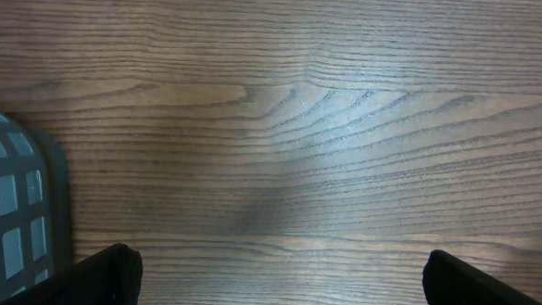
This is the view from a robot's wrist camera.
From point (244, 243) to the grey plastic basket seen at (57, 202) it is 14.4 centimetres.
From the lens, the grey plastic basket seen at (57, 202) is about 22.7 centimetres away.
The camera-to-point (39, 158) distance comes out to 20.6 centimetres.
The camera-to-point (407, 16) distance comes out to 23.9 centimetres.
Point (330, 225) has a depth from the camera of 25.2 centimetres.
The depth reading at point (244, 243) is 25.3 centimetres.
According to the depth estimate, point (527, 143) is 24.6 centimetres from the camera.
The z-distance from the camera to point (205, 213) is 25.1 centimetres.
